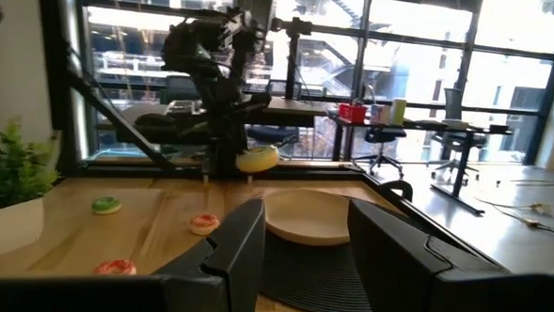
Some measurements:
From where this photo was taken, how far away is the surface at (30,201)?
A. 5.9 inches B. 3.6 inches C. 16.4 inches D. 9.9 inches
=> C.
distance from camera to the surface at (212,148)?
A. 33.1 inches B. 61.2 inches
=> A.
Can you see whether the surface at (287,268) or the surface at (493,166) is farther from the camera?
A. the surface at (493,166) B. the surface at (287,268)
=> A.
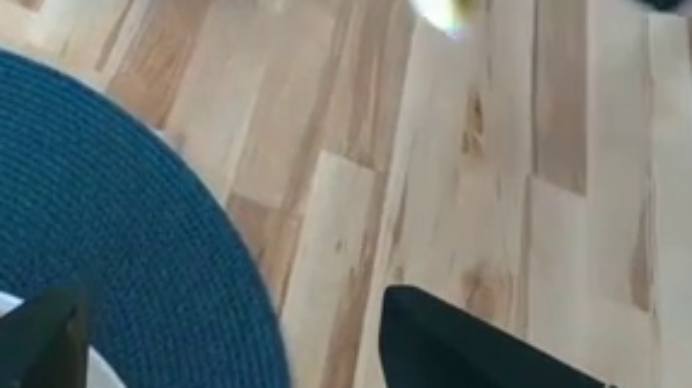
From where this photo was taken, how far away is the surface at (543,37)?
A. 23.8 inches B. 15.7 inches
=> A.
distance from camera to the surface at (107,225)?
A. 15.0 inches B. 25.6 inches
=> A.
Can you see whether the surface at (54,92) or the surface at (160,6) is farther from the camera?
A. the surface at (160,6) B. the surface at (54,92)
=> A.
